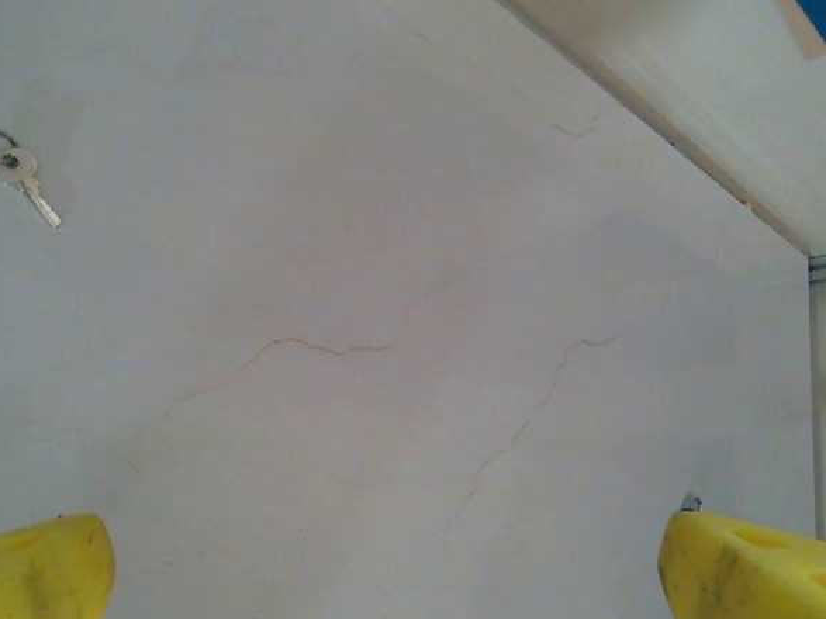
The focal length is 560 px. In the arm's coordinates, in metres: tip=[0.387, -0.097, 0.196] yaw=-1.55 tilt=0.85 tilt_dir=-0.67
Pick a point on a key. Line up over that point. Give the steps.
Key: pixel (20, 175)
Where the gripper would land: (141, 478)
Gap right in the image ≈ -0.054 m
Gap up in the image ≈ 0.122 m
Image right, in the arm's axes = (cos(yaw), sin(yaw)) = (cos(-1.55), sin(-1.55)) = (0.021, -1.000)
Image up, in the arm's axes = (-sin(yaw), cos(yaw)) = (1.000, 0.021)
Move = gap right · image right + gap up · image up = -0.054 · (0.021, -1.000) + 0.122 · (1.000, 0.021) = (0.121, 0.057) m
New position = tip + move = (0.387, -0.097) + (0.121, 0.057) = (0.508, -0.040) m
Distance to move = √(0.121² + 0.057²) = 0.134 m
Already lined up (within 0.02 m)? 0.134 ≥ 0.02, so no
